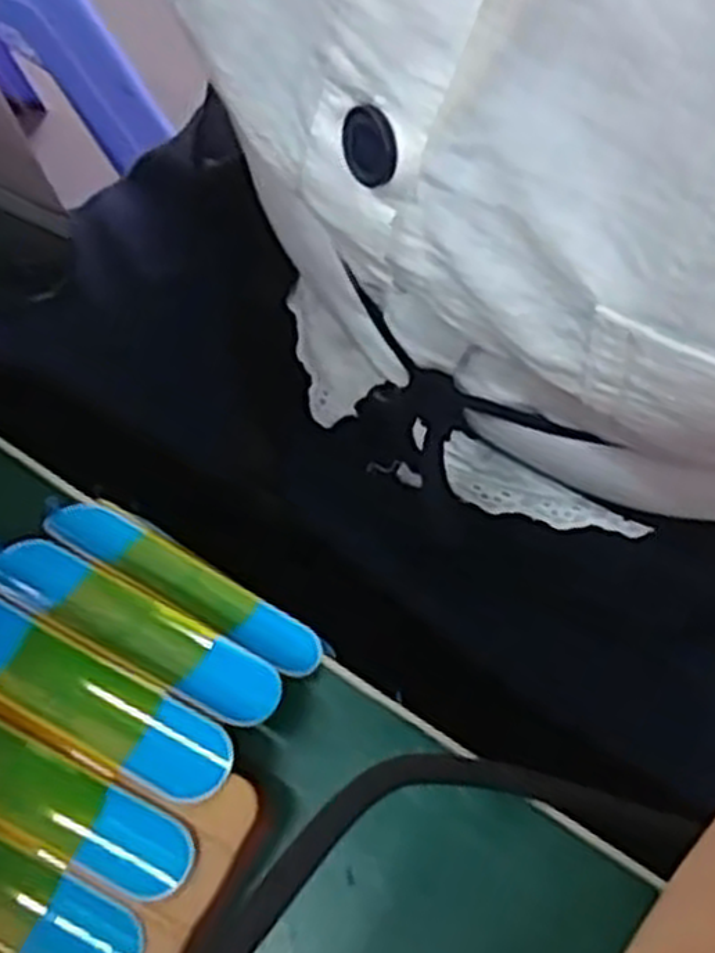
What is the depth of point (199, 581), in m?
0.21
